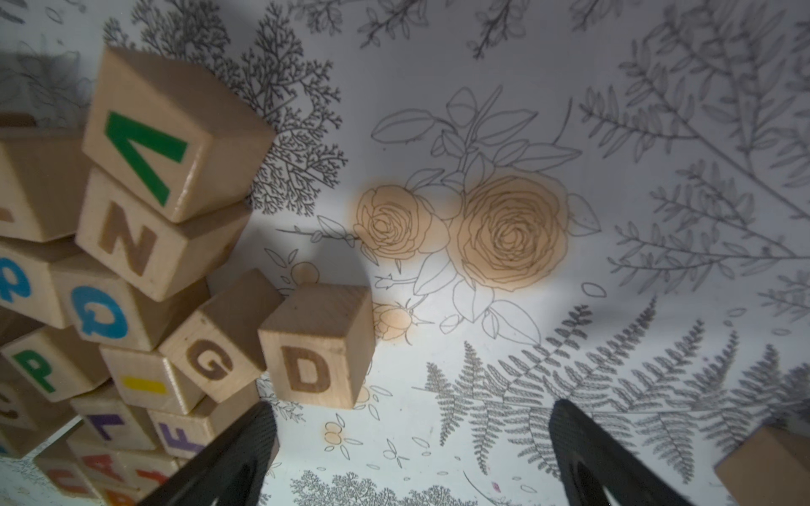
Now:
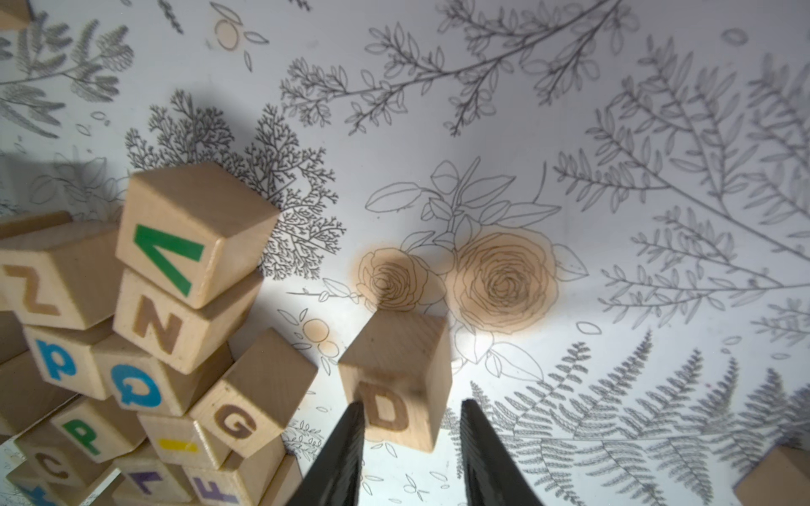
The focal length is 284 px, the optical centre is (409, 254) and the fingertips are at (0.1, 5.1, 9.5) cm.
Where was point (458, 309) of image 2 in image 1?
[460, 261]
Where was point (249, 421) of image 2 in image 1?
[226, 360]
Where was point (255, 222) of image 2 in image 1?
[248, 133]
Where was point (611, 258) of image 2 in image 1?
[626, 213]
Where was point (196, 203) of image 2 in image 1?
[181, 95]
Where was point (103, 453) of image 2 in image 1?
[59, 391]
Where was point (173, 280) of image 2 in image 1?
[149, 184]
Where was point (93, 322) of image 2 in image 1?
[53, 235]
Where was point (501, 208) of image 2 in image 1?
[518, 148]
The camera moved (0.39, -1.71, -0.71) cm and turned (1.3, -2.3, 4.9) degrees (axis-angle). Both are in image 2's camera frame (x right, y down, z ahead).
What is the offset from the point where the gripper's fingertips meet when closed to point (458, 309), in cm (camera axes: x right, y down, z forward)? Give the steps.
In image 1: (460, 261)
Lens distortion: small
Without the rotation = (460, 261) rotated by (-1.3, 2.3, -4.9) degrees = (473, 263)
Shift in y = 263 - 309 = -46 px
Pixels from centre = 263 - 254 = 9 px
Depth = (focal length · move down - pixels from centre · move ahead) / shift = (284 · (-1.71) - 9 · (-0.71)) / (-46) = (-485.64 - (-6.39)) / (-46) = -479.25 / (-46) = 10.4 cm
Right of the camera = (x - centre x) · depth / focal length = (458 - 409) · 10.4 / 284 = 1.8 cm
Down from the camera = (y - centre y) · depth / focal length = (309 - 254) · 10.4 / 284 = 2.0 cm
From the fingertips = (right, down, depth) - fingertips = (1.8, 2.0, 10.4) - (0.1, 5.1, 9.5) = (1.7, -3.1, 0.9) cm
Is that point where the fingertips would close? no
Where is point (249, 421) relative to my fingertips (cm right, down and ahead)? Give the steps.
In image 1: (226, 360)
Lens distortion: small, but non-square pixels can throw off triangulation
Depth by eye ≈ 10.6 cm
Right of the camera ≈ -6.0 cm
Down from the camera ≈ 5.8 cm
From the fingertips = (right, down, depth) - fingertips = (-6.0, 5.8, 10.6) - (0.1, 5.1, 9.5) = (-6.1, 0.7, 1.1) cm
Is that point where the fingertips would close? no
